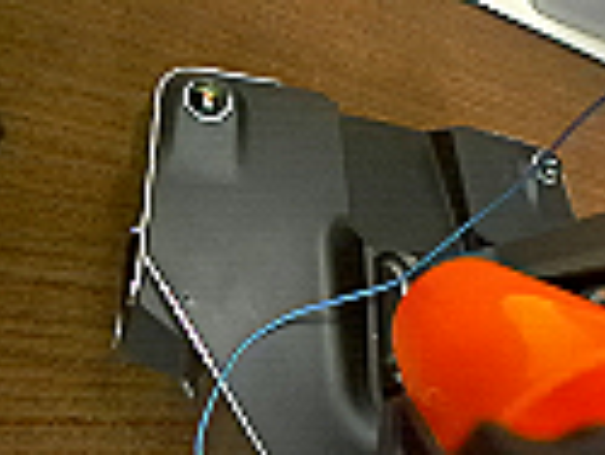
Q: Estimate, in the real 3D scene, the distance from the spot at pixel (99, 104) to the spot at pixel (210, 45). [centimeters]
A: Approximately 22.4 cm.
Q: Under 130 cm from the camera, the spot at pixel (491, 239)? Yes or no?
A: Yes.
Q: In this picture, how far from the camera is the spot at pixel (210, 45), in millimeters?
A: Approximately 797 mm.
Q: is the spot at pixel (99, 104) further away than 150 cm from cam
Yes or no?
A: No.
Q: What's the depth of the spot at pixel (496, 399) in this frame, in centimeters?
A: Approximately 11.0 cm.
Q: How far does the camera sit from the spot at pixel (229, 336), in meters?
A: Approximately 0.416 m.
